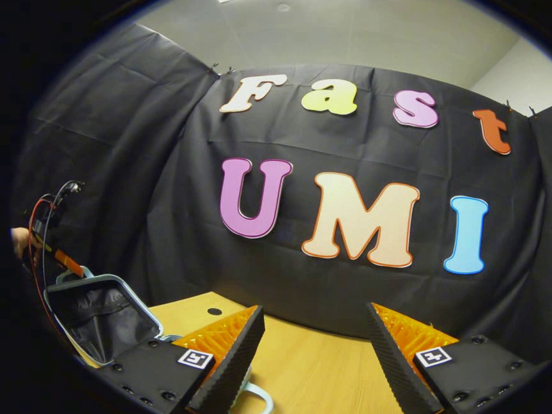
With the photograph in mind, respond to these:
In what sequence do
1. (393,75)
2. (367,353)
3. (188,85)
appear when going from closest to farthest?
1. (367,353)
2. (393,75)
3. (188,85)

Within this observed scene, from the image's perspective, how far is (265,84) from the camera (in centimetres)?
93.4

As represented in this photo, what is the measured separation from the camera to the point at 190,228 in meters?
0.815

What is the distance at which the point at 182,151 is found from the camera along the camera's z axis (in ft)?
3.031

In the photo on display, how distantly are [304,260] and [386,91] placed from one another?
910 mm

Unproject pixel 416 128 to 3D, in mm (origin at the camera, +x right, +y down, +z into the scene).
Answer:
(532, -372, 621)

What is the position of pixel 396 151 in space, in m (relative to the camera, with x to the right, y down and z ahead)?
(0.425, -0.240, 0.629)

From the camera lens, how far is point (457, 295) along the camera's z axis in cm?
42.7

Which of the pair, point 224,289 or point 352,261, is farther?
point 224,289

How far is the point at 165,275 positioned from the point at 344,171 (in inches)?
36.52

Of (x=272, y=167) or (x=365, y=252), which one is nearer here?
(x=365, y=252)

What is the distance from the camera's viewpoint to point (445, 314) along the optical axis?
428 millimetres

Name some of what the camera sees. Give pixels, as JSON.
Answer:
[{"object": "pale blue suitcase handle", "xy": [250, 405]}, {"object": "raised lid", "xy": [99, 313]}]

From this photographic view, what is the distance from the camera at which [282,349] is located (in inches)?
19.24

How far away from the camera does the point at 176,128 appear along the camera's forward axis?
93.1 cm

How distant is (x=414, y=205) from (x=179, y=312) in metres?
0.949

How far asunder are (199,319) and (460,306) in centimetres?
92.4

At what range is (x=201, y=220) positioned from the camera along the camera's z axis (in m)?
0.790
